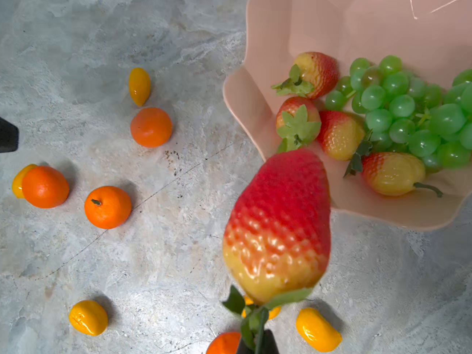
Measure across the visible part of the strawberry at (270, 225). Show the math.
True size ≈ 3.9 cm
Edge pixels: (226, 226), (329, 225)
Size in pixels = √((329 - 226)² + (226 - 225)²) = 103 px
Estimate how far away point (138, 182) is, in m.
0.277
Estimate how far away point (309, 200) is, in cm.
9.0
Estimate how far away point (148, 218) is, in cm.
26.6
